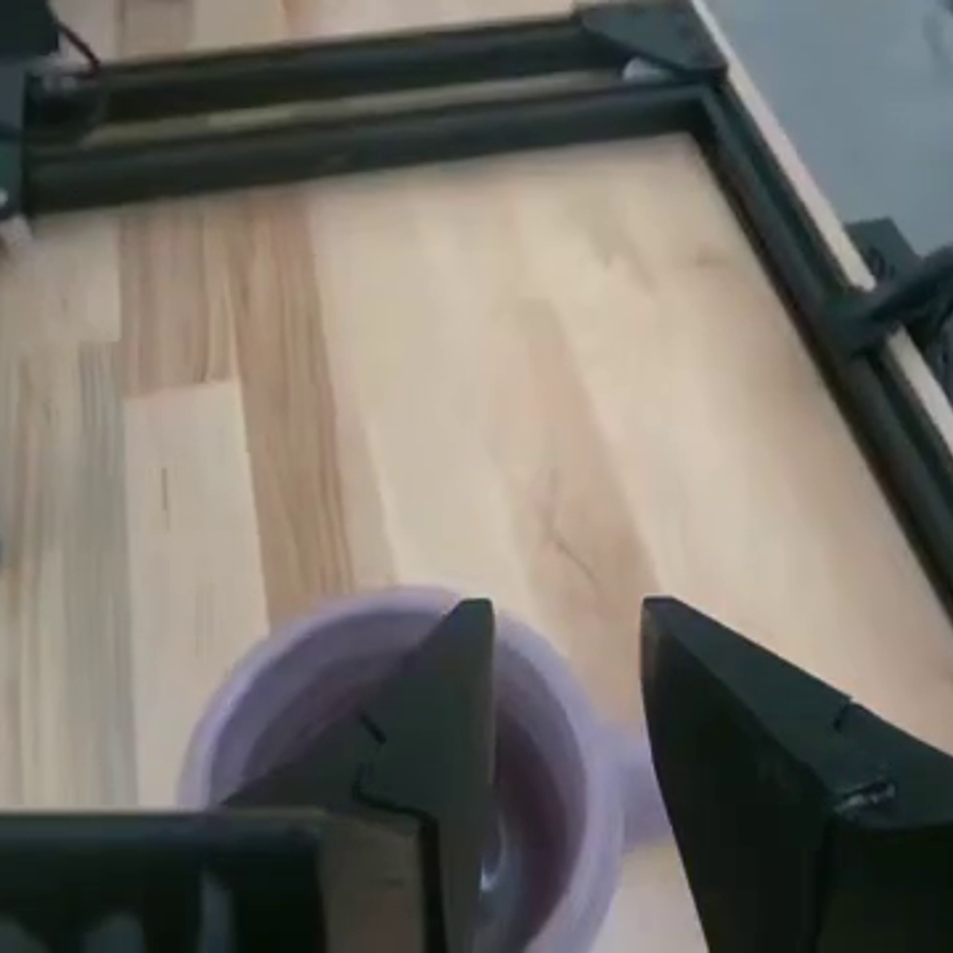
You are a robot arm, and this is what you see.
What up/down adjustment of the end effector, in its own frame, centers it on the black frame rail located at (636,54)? 10.6 cm up
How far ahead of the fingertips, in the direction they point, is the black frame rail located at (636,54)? 38.0 cm
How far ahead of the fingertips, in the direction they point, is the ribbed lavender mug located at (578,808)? 4.3 cm
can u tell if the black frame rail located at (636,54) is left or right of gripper Right
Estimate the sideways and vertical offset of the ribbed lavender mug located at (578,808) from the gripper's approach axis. 0.8 cm right / 6.7 cm down
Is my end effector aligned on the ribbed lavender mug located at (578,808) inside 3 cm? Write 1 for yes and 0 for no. 0
